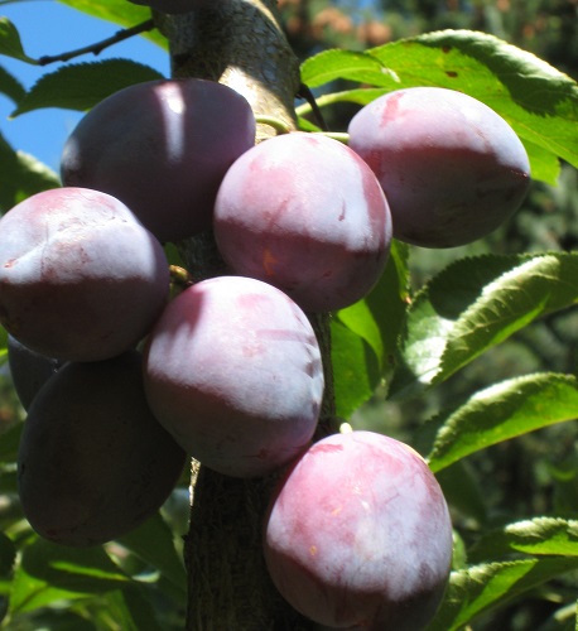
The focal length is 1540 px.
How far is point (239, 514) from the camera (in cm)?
36.7
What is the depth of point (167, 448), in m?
0.37
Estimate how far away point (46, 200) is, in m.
0.36
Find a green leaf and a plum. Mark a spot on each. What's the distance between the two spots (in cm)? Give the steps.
Green leaf: at (85, 85), depth ≈ 49.7 cm
Plum: at (235, 375), depth ≈ 34.5 cm
Gap in the image plane ≈ 10.3 cm
Depth gap = 49.7 − 34.5 = 15.2 cm
Straight-line distance = √(gap in the image plane² + depth gap²) = √(10.3² + 15.2²) = 18.4 cm
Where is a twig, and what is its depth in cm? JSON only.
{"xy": [100, 44], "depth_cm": 47.6}
